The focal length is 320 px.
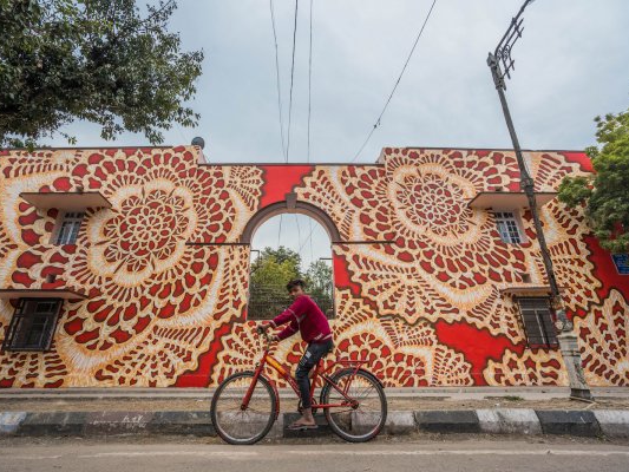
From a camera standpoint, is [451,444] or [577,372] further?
[577,372]

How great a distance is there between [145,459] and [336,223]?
297 inches

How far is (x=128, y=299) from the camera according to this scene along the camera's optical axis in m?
8.47

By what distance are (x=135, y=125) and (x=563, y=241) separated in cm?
1219

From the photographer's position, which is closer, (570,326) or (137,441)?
(137,441)

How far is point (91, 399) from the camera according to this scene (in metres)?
6.55

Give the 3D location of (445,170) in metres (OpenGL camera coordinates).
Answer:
(4.22, 2.13, -10.54)

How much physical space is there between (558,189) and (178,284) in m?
11.6

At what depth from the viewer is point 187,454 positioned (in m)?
2.95

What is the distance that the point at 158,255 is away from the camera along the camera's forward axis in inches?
355

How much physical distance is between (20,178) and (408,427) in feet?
40.6

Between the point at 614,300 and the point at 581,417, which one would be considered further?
the point at 614,300

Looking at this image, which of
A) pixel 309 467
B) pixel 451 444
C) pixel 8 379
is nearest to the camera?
pixel 309 467

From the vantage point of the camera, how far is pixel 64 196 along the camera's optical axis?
883cm

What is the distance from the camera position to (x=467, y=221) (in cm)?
989

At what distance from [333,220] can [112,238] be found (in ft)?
21.4

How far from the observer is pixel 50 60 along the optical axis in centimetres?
615

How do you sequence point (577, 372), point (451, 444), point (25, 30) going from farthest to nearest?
point (577, 372) → point (25, 30) → point (451, 444)

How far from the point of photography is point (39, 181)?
9582mm

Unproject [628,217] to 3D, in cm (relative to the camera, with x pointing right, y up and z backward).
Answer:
(805, 47, -855)

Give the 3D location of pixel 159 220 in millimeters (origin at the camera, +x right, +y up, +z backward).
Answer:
(-4666, 482, -9435)

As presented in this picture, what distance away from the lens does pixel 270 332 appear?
8.30 metres

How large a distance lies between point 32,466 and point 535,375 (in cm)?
982
